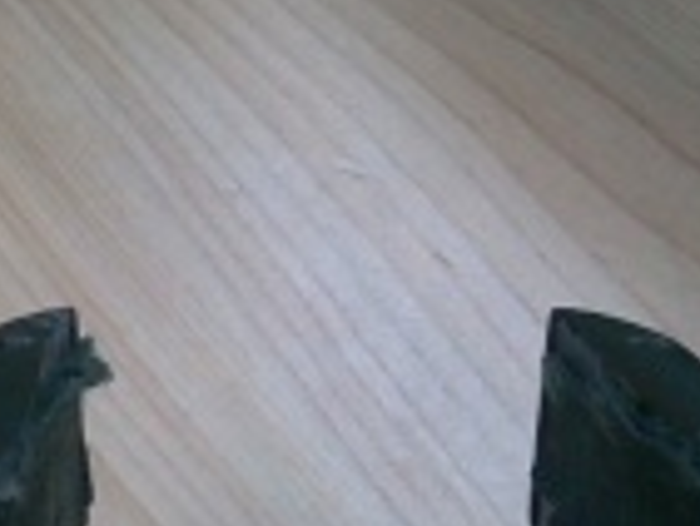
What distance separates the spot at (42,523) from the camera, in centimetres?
Depth: 7.6 cm.
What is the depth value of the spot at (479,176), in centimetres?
Depth: 20.3 cm.
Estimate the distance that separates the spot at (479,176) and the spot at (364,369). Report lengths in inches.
That's roughly 1.7 in.
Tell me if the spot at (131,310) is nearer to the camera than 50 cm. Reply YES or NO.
YES.
